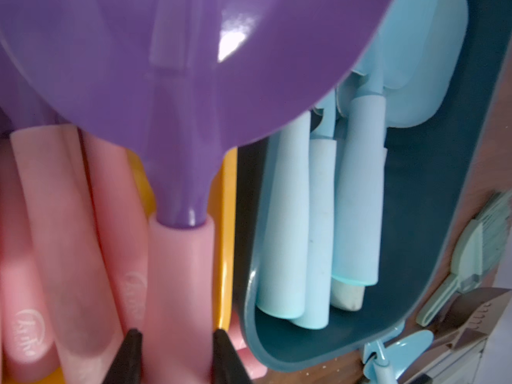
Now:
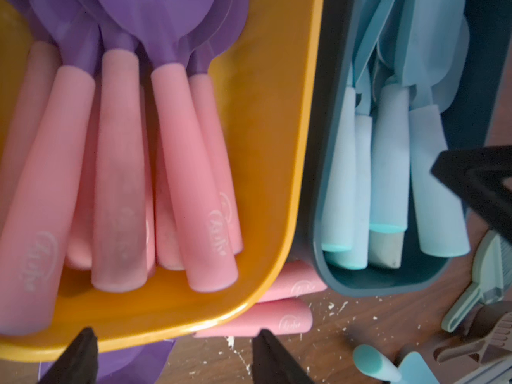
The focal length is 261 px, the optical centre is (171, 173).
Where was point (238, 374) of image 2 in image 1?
out of view
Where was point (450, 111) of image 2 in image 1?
[437, 120]
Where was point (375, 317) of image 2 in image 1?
hidden
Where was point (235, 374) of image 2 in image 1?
out of view
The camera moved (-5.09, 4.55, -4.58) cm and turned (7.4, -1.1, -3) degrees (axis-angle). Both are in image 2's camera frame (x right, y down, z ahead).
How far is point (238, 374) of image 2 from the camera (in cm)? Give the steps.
In image 1: out of view, so can't triangulate
Depth ≈ 23.9 cm
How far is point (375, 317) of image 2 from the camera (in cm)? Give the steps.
In image 1: hidden, so can't triangulate
Depth ≈ 30.5 cm
